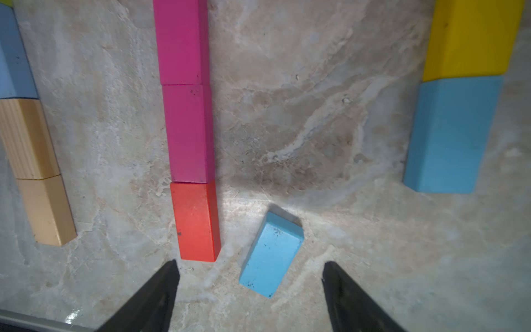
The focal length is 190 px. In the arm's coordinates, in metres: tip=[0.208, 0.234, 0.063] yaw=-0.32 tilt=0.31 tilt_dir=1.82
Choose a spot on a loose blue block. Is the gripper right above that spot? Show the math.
Loose blue block: at (270, 252)
Spot straight below the gripper: (264, 230)
Gap right in the image ≈ 0.004 m
Gap up in the image ≈ -0.016 m
Image right, in the arm's axes = (cos(yaw), sin(yaw)) = (cos(-0.32), sin(-0.32)) = (0.949, -0.315)
Image up, in the arm's axes = (-sin(yaw), cos(yaw)) = (0.315, 0.949)
Move = gap right × image right + gap up × image up = 0.004 × (0.949, -0.315) + (-0.016) × (0.315, 0.949) = (-0.001, -0.016) m
New position = tip + move = (0.208, 0.234) + (-0.001, -0.016) = (0.207, 0.218) m
Distance to move = √((-0.001)² + (-0.016)²) = 0.016 m
Lined up (within 0.02 m)? 0.016 < 0.02, so yes
